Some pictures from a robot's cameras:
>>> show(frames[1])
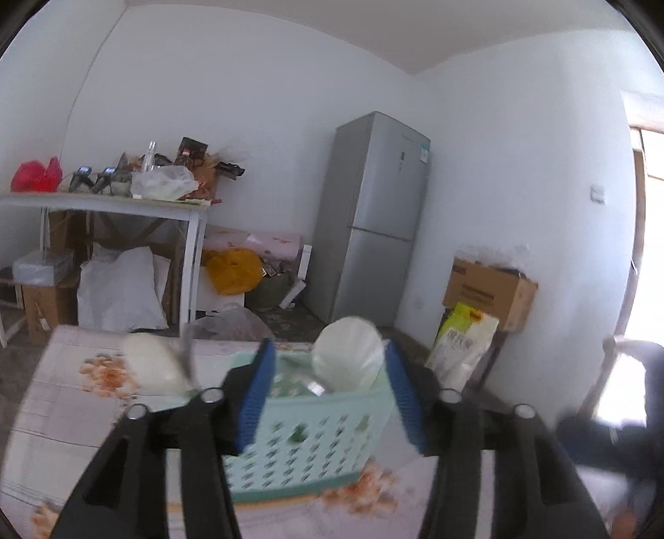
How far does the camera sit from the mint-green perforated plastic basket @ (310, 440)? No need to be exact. 0.2 m
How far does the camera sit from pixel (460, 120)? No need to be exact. 1.7 m
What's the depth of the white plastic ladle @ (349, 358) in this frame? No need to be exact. 0.2 m
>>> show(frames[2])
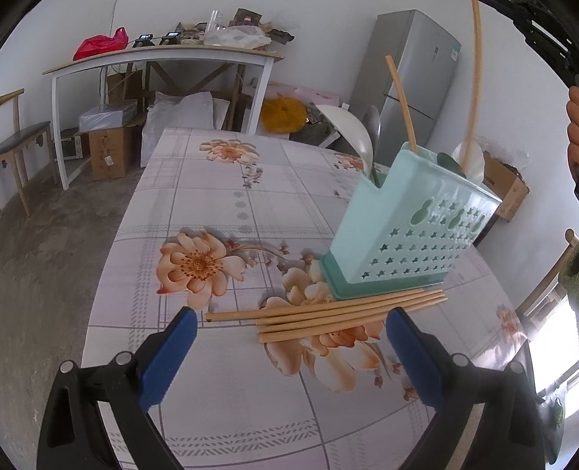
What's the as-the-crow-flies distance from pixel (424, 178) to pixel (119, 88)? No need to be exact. 1.9 m
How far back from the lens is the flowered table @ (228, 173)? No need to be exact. 0.3 m
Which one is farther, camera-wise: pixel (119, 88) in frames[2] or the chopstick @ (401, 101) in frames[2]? Pixel (119, 88) in frames[2]
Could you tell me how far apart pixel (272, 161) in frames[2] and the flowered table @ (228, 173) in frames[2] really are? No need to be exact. 0.1 m
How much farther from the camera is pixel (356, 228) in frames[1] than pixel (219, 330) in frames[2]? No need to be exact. 1.6 m
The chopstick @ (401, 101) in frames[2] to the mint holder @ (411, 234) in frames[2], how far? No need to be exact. 0.1 m
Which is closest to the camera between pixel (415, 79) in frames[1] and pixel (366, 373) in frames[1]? Pixel (366, 373) in frames[1]
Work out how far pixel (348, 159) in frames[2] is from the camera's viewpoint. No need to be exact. 0.5 m
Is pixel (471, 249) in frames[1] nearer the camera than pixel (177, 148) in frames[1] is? Yes
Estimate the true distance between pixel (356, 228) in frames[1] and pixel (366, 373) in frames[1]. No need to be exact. 1.6 m
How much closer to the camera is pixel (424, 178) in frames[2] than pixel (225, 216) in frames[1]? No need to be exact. 1.8 m
